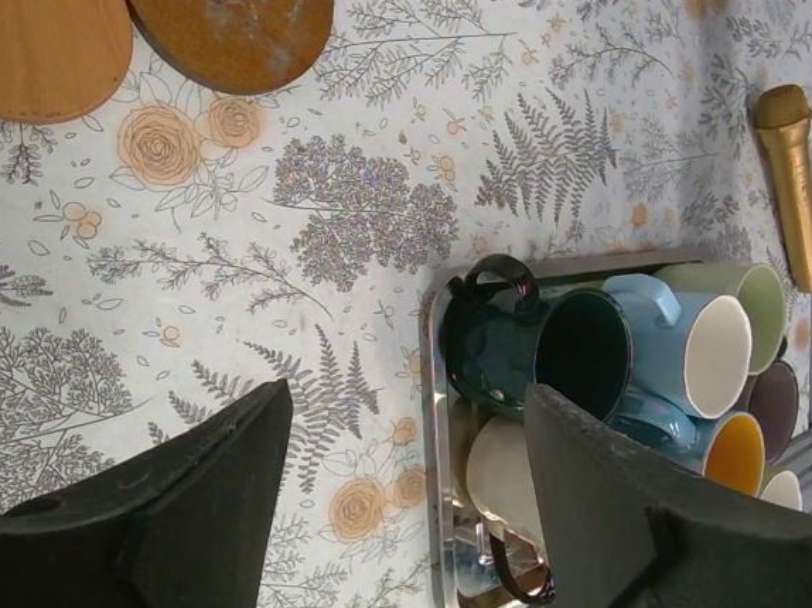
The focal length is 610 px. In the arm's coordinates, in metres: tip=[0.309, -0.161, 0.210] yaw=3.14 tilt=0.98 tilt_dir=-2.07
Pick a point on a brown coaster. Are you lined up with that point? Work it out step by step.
Brown coaster: pixel (16, 38)
Where the gripper would land, going straight down: (183, 340)
Error right in the picture ≈ -0.070 m
Error up in the picture ≈ 0.132 m
Picture right, in the arm's axes = (cos(yaw), sin(yaw)) = (cos(3.14), sin(3.14)) = (-1.000, 0.002)
Picture up, in the arm's axes = (-sin(yaw), cos(yaw)) = (-0.002, -1.000)
Move = error right × picture right + error up × picture up = -0.070 × (-1.000, 0.002) + 0.132 × (-0.002, -1.000) = (0.070, -0.132) m
Goal = tip + move = (0.309, -0.161) + (0.070, -0.132) = (0.379, -0.293) m
Length of the move = √(0.070² + (-0.132)²) = 0.149 m
Lined up (within 0.02 m)? 0.149 ≥ 0.02, so no
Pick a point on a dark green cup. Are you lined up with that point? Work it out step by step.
Dark green cup: pixel (524, 338)
Where the gripper would land, going straight down: (183, 340)
Error right in the picture ≈ 0.170 m
Error up in the picture ≈ -0.002 m
Picture right, in the arm's axes = (cos(yaw), sin(yaw)) = (cos(3.14), sin(3.14)) = (-1.000, 0.002)
Picture up, in the arm's axes = (-sin(yaw), cos(yaw)) = (-0.002, -1.000)
Move = error right × picture right + error up × picture up = 0.170 × (-1.000, 0.002) + (-0.002) × (-0.002, -1.000) = (-0.170, 0.002) m
Goal = tip + move = (0.309, -0.161) + (-0.170, 0.002) = (0.139, -0.159) m
Length of the move = √((-0.170)² + 0.002²) = 0.170 m
Lined up (within 0.02 m)? 0.170 ≥ 0.02, so no
